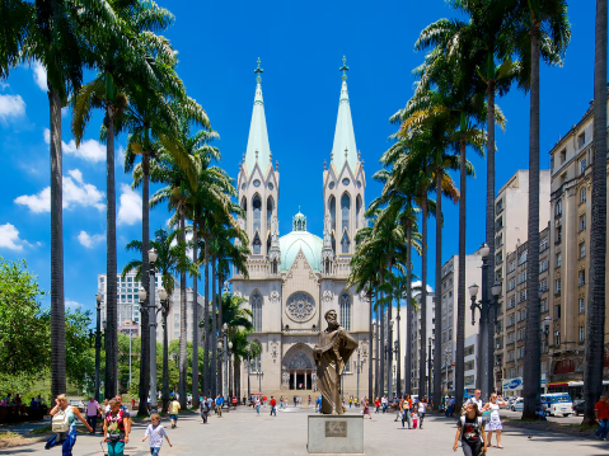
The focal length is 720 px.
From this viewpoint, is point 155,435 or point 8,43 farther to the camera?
point 8,43

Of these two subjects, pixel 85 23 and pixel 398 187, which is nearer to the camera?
pixel 85 23

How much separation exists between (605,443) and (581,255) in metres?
42.5

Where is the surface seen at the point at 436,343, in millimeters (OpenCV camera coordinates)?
(7379, 6458, 40265)

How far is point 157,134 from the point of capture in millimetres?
32054

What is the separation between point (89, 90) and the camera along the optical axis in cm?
2776

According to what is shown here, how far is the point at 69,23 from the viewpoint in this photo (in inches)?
864

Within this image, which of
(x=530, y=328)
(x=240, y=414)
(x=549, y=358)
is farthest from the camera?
(x=549, y=358)

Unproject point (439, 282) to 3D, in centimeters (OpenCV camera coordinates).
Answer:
(782, 318, 4189)

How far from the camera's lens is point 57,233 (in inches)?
899

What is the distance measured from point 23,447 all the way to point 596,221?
56.9 ft

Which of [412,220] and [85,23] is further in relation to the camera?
[412,220]

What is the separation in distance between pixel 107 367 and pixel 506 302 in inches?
2407

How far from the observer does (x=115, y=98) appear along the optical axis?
29.0 m

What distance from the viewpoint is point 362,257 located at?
6460 cm

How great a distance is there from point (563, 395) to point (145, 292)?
31.1 metres

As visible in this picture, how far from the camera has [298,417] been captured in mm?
45904

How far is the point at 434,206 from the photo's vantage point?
48.5m

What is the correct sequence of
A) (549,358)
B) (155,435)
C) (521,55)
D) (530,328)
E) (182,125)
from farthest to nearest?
(549,358) > (182,125) > (521,55) > (530,328) > (155,435)

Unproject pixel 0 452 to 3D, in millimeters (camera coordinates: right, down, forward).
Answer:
(-6906, 5114, 16332)

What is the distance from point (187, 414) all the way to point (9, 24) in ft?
92.2

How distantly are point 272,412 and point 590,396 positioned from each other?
31.2 meters

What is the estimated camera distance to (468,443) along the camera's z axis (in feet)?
38.4
